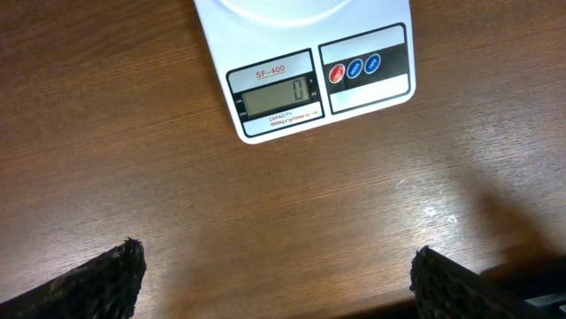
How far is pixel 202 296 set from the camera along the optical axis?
298 millimetres

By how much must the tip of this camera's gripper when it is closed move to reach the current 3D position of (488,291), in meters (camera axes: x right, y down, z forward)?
(0.049, -0.003, -0.029)

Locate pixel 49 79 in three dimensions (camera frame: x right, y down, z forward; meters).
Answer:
(-0.194, -0.067, 0.235)

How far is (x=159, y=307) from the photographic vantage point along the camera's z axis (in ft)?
0.98

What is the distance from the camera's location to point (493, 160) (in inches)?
10.79

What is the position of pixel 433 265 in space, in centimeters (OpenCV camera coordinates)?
(4.6, 3.2, 8.8)

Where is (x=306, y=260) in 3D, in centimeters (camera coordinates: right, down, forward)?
(2.3, 10.2, 29.2)

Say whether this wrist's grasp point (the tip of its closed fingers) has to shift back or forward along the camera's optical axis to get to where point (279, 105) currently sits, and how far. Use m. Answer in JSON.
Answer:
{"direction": "forward", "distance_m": 0.137}

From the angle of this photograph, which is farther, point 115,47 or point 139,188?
point 139,188

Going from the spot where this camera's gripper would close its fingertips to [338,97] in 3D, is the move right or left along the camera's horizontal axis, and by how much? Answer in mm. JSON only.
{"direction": "right", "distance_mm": 45}

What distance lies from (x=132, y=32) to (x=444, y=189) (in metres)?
0.31

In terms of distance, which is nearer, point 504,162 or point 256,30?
point 256,30

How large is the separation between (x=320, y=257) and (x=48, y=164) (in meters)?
0.27

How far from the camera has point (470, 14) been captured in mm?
238

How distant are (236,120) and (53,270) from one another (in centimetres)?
24.1

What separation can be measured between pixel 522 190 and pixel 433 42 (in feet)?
0.57

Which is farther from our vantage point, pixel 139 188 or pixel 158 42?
pixel 139 188

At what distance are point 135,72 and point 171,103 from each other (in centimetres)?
3.7

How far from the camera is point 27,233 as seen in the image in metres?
0.27

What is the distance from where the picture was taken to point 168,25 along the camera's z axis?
0.23 meters

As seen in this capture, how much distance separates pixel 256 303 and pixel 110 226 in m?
0.17

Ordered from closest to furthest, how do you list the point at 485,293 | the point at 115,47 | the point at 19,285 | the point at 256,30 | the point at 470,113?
the point at 485,293, the point at 256,30, the point at 115,47, the point at 470,113, the point at 19,285

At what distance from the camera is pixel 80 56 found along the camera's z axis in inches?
9.11

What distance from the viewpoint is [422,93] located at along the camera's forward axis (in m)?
0.25

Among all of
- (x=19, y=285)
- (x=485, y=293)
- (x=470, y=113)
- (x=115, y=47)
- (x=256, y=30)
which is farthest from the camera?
(x=19, y=285)

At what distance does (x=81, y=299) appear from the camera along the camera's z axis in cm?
6.7

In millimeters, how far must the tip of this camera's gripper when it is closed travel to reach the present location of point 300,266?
213
